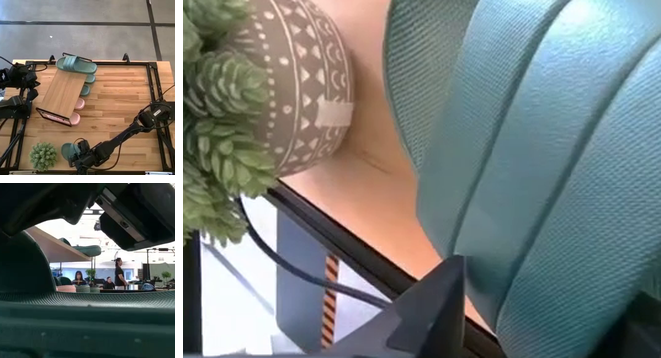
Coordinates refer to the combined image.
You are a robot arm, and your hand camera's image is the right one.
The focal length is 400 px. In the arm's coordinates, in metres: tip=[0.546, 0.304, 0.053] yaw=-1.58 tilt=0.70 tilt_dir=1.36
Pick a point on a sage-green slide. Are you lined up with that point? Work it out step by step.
Sage-green slide: pixel (596, 165)
Where the gripper would land, going straight down: (517, 271)
Gap right in the picture ≈ 0.026 m
Gap up in the picture ≈ 0.033 m
Picture right, in the arm's axes = (cos(yaw), sin(yaw)) = (cos(-1.58), sin(-1.58)) = (-0.009, -1.000)
Picture up, in the arm's axes = (-sin(yaw), cos(yaw)) = (1.000, -0.009)
Move = gap right * picture right + gap up * picture up = 0.026 * (-0.009, -1.000) + 0.033 * (1.000, -0.009) = (0.033, -0.026) m
Goal = tip + move = (0.546, 0.304) + (0.033, -0.026) = (0.579, 0.278) m
Distance to move = sqrt(0.033^2 + (-0.026)^2) = 0.042 m
Lined up (within 0.02 m)? 0.042 >= 0.02, so no
